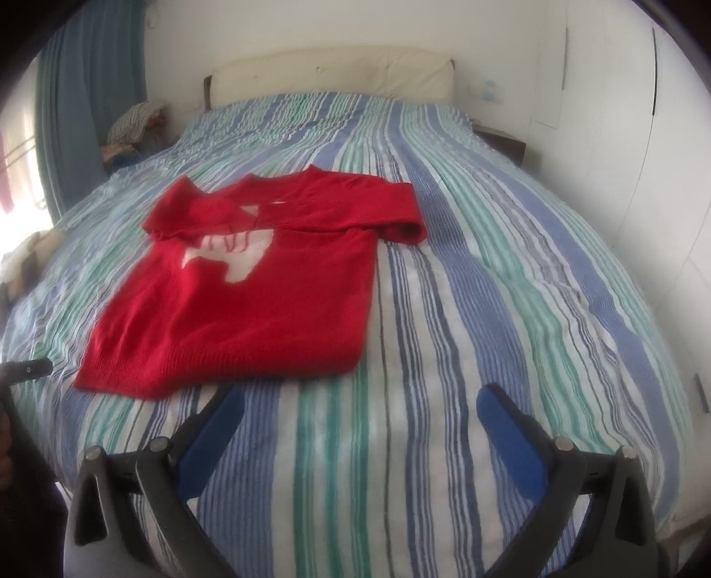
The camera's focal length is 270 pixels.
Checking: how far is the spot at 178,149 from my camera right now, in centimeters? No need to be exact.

104 cm

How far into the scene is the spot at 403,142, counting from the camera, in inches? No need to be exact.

30 in

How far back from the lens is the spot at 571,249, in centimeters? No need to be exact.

32 cm

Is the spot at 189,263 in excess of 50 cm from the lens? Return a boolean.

False

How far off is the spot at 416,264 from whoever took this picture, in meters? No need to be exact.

0.30 m

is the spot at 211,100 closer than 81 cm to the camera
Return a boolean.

False

